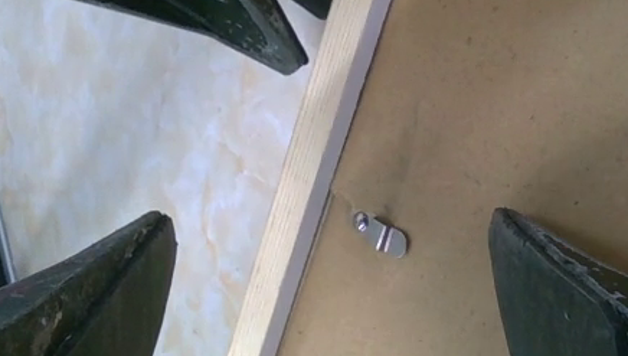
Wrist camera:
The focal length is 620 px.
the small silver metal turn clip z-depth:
17.7 cm.
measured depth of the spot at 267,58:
18.9 cm.
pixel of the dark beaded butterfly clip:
Not visible.
